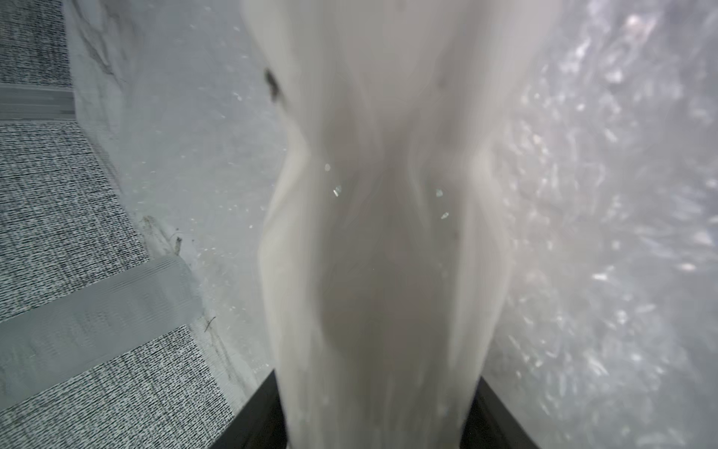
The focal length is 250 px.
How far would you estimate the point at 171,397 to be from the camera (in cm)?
39.0

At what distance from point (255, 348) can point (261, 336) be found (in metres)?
0.028

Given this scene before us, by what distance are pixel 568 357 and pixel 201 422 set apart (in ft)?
1.699

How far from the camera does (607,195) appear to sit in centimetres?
7.0

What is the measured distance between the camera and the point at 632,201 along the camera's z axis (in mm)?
68

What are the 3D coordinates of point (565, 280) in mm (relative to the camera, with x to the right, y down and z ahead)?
(65, 16, 82)

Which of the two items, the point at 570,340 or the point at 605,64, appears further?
the point at 570,340

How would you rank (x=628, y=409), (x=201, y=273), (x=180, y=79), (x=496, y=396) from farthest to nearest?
(x=201, y=273), (x=180, y=79), (x=628, y=409), (x=496, y=396)

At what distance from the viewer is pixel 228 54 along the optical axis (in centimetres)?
13.8

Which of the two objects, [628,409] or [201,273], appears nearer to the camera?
[628,409]

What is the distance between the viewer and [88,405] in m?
0.340

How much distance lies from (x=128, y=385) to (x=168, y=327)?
0.148 meters

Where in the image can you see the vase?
(380,233)

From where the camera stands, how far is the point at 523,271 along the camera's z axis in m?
0.088

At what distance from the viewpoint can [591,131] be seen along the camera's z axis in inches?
2.67

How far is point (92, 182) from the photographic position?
1.264 ft

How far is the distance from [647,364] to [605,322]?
0.016 meters

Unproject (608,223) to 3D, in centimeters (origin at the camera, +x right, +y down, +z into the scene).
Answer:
(6.9, -0.2, 7.2)
